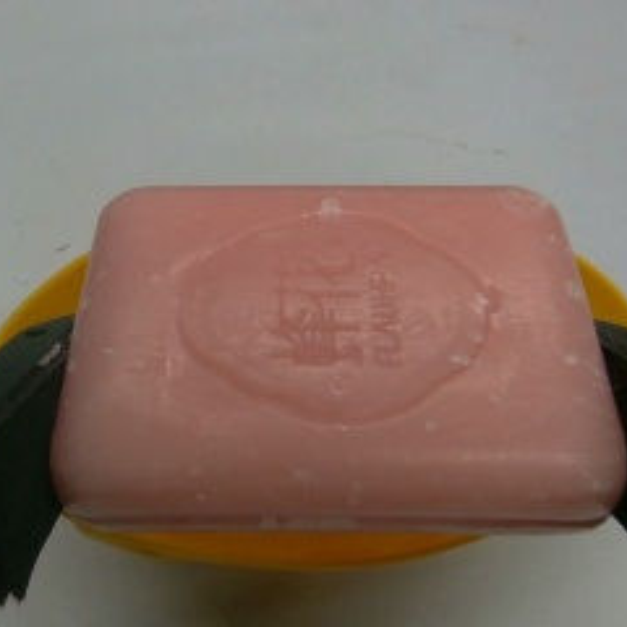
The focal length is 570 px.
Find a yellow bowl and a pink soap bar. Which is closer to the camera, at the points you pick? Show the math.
Yellow bowl: pixel (293, 549), depth ≈ 9.4 cm
Pink soap bar: pixel (335, 374), depth ≈ 7.3 cm
Compare the depths: 7.3 < 9.4
Closer to the camera: pink soap bar
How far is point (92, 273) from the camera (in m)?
0.084
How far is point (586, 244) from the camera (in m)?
0.189
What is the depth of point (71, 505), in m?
0.072
